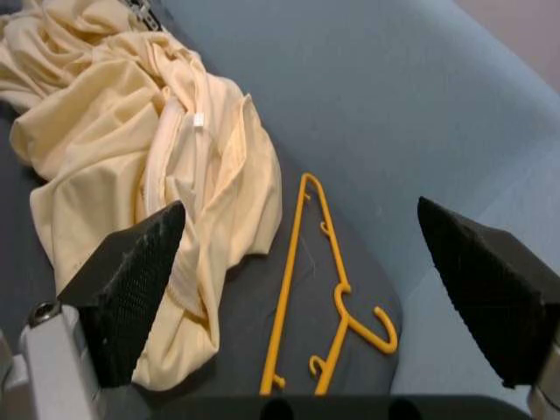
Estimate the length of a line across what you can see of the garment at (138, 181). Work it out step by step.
Actual size ~ 27.6 cm
Edge pixels: (32, 212), (272, 144)
Size in pixels = sqrt((272 - 32)**2 + (212 - 144)**2) = 249 px
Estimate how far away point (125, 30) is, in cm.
38.3
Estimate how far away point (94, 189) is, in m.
0.247
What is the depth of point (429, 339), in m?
0.386
